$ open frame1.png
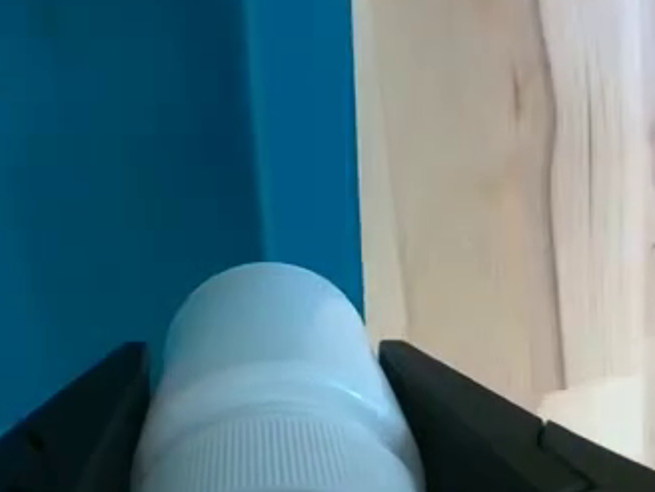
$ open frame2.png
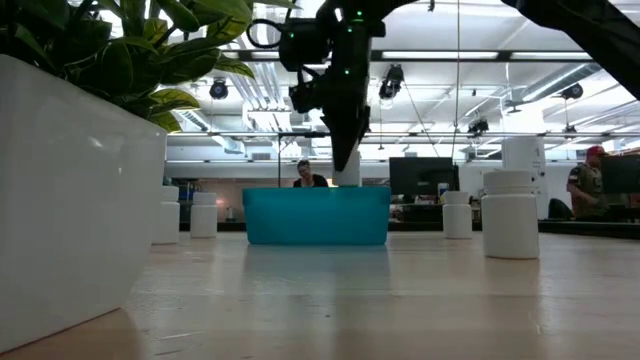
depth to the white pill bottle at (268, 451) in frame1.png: 2.7 inches
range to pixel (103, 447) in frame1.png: 2.6 inches
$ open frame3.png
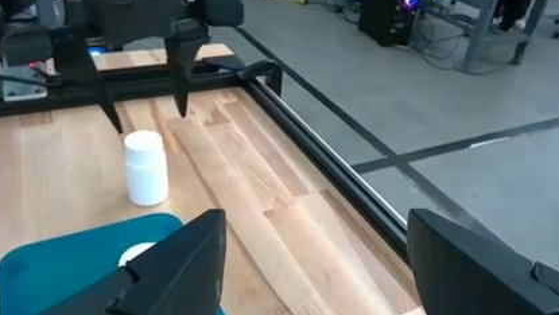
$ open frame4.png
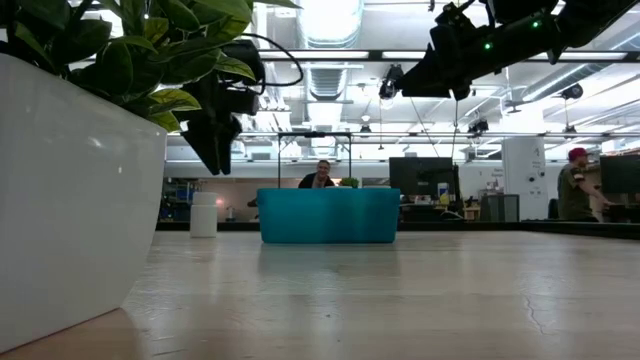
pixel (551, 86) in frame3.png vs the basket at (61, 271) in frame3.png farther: Pixel (551, 86) in frame3.png
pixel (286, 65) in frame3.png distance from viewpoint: 121.5 inches
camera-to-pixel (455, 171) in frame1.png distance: 8.7 inches
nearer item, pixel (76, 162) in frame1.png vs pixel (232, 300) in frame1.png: Pixel (232, 300) in frame1.png
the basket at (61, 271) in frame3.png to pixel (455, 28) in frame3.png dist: 158.4 inches
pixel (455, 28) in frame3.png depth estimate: 148.4 inches
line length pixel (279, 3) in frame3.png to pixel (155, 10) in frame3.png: 171.6 inches
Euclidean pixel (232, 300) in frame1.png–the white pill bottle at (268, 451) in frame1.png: 1.6 inches
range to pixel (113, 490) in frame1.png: 2.9 inches
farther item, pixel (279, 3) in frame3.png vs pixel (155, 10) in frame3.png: Pixel (279, 3) in frame3.png
